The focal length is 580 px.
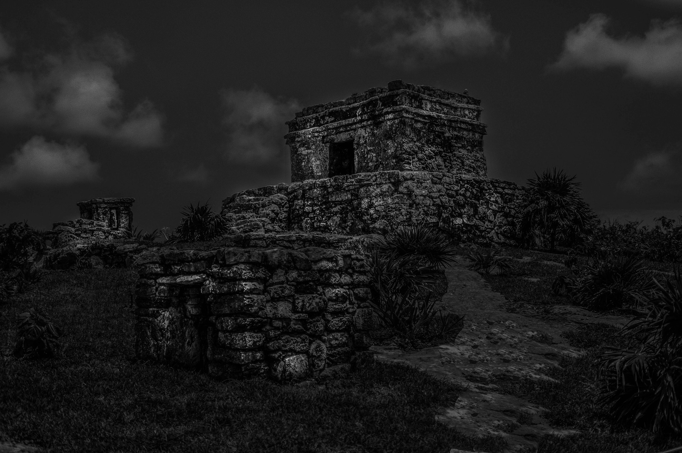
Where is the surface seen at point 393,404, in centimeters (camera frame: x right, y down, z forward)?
(58, 197, 638)

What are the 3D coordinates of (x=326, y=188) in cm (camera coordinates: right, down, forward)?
(-44, -114, 1728)

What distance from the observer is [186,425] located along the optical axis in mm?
5508

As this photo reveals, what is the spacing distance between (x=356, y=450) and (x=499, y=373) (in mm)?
3525

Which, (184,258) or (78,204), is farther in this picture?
(78,204)

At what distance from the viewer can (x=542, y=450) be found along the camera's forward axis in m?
5.59

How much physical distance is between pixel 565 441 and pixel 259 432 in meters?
3.12

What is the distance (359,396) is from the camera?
6.56 m

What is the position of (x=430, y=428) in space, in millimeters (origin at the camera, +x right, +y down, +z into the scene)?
(903, 2044, 5824)

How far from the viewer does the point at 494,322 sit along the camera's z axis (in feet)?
34.0

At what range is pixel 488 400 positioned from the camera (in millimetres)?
7008

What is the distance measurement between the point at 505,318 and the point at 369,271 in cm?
266

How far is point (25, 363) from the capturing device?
23.3 ft

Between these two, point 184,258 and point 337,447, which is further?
point 184,258

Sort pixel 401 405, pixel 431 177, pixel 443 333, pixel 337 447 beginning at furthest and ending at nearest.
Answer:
pixel 431 177 → pixel 443 333 → pixel 401 405 → pixel 337 447

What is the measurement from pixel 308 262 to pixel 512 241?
12.2m

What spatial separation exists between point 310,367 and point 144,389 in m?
1.92

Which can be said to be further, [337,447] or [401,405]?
[401,405]

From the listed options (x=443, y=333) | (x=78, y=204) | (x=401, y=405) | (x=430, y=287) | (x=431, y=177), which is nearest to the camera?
(x=401, y=405)

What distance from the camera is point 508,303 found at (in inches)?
461

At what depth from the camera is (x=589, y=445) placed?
19.1 feet

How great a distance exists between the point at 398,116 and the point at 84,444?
13.9 metres

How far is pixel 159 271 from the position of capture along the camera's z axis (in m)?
7.32
